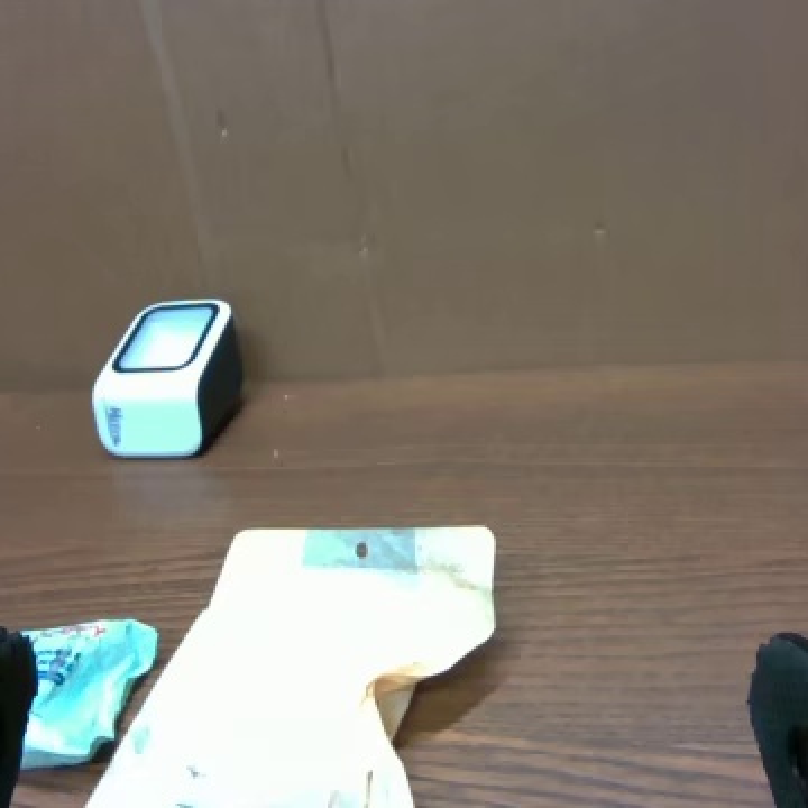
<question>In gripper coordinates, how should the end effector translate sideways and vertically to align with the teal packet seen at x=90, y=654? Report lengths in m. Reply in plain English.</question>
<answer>It's 0.149 m left and 0.177 m down in the gripper's frame.</answer>
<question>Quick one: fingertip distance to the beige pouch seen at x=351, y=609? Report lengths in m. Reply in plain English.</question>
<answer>Close to 0.263 m.</answer>
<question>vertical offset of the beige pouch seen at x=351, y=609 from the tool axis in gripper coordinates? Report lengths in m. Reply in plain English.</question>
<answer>You'd move 0.164 m down.</answer>
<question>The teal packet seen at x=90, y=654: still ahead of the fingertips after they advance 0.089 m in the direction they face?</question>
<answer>yes</answer>
